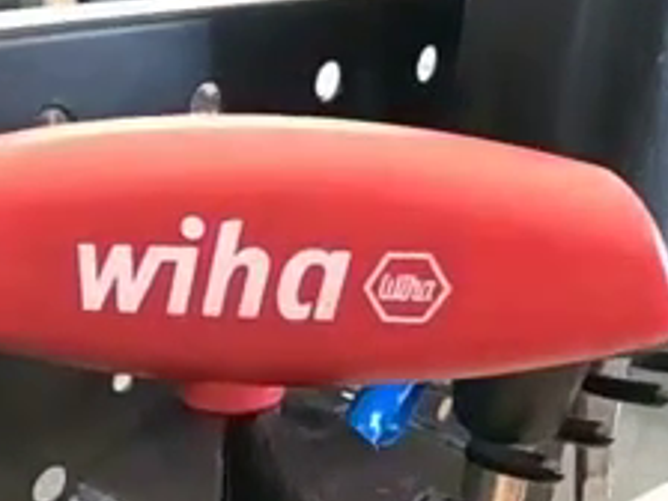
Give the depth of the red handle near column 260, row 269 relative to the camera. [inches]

Approximately 3.5 in.

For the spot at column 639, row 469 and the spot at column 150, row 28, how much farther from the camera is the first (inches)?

Approximately 87.4 in.

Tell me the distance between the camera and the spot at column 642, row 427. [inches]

Approximately 99.1 in.

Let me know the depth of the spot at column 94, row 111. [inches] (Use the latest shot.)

Approximately 4.4 in.

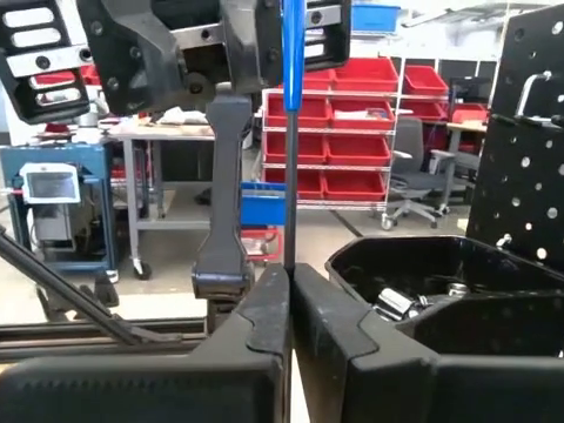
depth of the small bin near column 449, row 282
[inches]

Approximately 11.0 in.

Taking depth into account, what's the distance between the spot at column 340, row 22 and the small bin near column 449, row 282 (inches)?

Approximately 7.5 in.

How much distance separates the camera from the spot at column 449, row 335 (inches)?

Approximately 7.5 in.

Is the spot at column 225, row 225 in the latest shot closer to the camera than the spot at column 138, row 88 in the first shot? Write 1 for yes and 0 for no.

0

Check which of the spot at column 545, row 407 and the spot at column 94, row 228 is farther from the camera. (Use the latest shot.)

The spot at column 94, row 228.

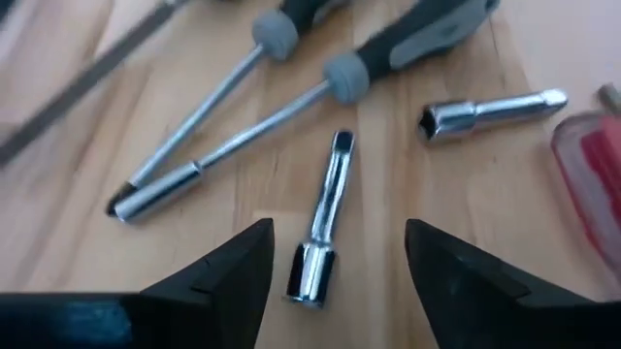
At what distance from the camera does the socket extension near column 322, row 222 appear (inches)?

Approximately 4.4 in.

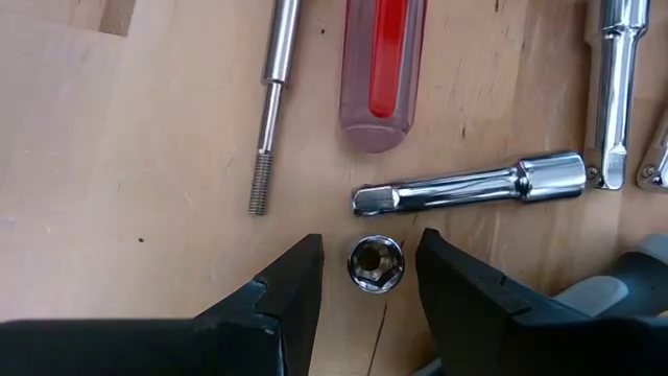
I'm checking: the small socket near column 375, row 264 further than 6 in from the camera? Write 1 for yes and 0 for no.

0

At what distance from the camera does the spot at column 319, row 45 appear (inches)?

Approximately 4.4 in.

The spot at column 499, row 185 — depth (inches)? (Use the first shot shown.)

Approximately 3.7 in.

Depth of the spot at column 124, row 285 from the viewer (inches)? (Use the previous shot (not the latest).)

Approximately 4.4 in.

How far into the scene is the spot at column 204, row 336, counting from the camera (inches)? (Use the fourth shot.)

Approximately 1.4 in.

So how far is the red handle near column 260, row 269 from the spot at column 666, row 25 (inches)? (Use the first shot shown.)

Approximately 2.6 in.

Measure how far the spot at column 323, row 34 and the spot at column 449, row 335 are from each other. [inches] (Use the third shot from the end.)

Approximately 6.7 in.

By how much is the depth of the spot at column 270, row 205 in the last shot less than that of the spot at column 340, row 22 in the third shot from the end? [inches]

4.0 in.

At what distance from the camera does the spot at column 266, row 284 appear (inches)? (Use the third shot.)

Approximately 3.6 in.

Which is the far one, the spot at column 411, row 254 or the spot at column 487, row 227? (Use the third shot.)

The spot at column 487, row 227.

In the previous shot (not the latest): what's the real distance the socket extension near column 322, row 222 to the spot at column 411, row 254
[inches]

Approximately 1.2 in.

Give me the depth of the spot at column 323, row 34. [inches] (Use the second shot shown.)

Approximately 8.4 in.

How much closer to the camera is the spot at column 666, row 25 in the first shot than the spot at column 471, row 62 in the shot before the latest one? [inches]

1.3 in.

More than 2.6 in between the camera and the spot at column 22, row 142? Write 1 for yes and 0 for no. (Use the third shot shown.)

1

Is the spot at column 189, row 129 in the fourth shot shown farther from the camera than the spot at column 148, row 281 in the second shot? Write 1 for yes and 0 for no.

0

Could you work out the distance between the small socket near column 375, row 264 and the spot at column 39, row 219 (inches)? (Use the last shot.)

Approximately 4.1 in.

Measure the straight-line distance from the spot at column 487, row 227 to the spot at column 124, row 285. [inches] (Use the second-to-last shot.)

Approximately 5.4 in.

